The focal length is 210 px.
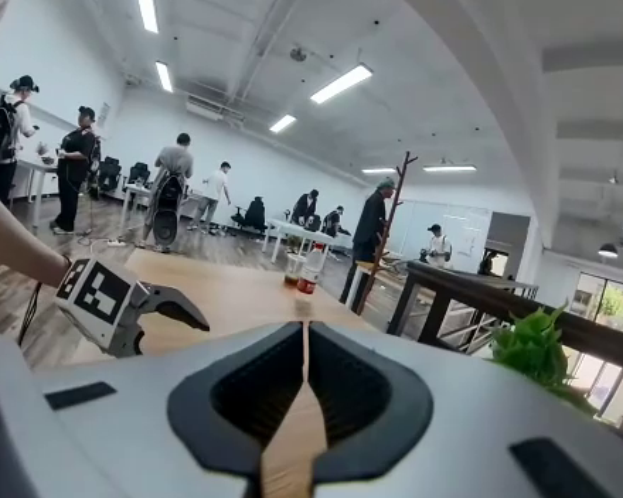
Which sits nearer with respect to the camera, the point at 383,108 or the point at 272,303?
the point at 272,303

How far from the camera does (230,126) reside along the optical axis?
507.7cm

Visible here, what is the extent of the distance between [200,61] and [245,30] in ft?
5.22

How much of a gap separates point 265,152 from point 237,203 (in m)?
1.71

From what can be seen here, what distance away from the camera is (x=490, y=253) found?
426.2 cm

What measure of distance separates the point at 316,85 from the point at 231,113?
8.250 feet

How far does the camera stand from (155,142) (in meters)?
4.41

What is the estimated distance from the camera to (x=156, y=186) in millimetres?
2486

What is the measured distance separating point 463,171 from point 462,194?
616mm

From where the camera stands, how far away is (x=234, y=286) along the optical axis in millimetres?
778

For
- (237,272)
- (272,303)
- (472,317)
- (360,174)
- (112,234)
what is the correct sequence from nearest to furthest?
(272,303)
(237,272)
(472,317)
(112,234)
(360,174)

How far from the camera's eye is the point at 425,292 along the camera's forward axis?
5.464 ft

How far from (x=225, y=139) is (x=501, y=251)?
24.531 ft

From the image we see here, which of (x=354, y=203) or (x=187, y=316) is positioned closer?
(x=187, y=316)

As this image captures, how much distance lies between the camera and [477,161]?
14.246 feet

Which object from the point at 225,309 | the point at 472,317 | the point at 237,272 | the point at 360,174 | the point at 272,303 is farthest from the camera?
the point at 360,174

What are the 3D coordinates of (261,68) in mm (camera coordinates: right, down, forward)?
(-989, -3534, 3270)

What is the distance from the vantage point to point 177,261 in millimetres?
818

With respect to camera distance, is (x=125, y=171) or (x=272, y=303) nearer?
(x=272, y=303)

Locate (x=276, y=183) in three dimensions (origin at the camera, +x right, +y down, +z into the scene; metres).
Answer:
(-1.041, -1.964, 6.141)

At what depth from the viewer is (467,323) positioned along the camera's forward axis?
1963 millimetres

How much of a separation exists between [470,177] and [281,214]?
17.837 ft

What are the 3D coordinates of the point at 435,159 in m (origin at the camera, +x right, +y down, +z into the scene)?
(3.537, -2.448, 5.238)
